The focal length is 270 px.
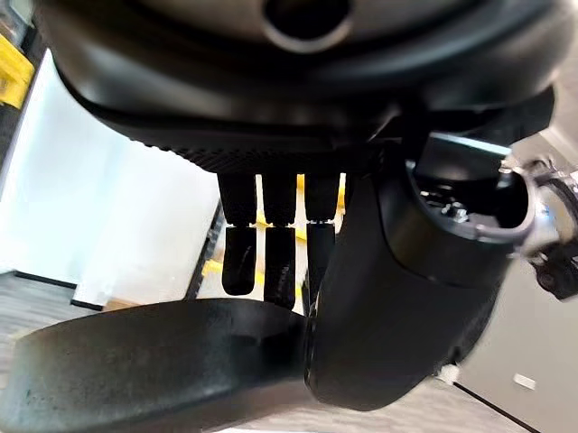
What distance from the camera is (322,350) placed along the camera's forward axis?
9.0 cm

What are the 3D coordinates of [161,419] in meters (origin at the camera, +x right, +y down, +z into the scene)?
(-0.052, 0.071, 0.101)

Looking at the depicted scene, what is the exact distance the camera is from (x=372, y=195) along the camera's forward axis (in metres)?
0.06

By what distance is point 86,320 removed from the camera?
0.399 ft

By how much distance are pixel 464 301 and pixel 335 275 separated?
0.107ft

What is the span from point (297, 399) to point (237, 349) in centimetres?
3.2

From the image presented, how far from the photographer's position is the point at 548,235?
0.21 metres

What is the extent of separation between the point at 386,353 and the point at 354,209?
0.04m

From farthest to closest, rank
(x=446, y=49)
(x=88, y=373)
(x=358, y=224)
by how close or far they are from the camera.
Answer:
1. (x=88, y=373)
2. (x=358, y=224)
3. (x=446, y=49)

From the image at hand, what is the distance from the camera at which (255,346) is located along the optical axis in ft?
0.37

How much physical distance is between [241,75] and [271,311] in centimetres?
10.2

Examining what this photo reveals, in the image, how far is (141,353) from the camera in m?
0.11

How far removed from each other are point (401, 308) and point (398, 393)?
4.7 cm

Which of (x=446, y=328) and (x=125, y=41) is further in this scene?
(x=446, y=328)

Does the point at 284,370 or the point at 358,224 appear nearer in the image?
the point at 358,224

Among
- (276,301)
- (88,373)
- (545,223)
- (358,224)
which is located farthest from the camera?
(545,223)

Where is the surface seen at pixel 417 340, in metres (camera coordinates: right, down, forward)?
(0.032, 0.031, 0.075)

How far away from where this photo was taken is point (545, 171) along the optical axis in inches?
8.74

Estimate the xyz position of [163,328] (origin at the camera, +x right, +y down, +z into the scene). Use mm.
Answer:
(-59, 44, 118)

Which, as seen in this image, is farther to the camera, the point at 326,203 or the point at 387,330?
the point at 326,203

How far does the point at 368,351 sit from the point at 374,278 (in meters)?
0.03

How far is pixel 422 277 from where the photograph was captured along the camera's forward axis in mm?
61

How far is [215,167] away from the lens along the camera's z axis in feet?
0.28
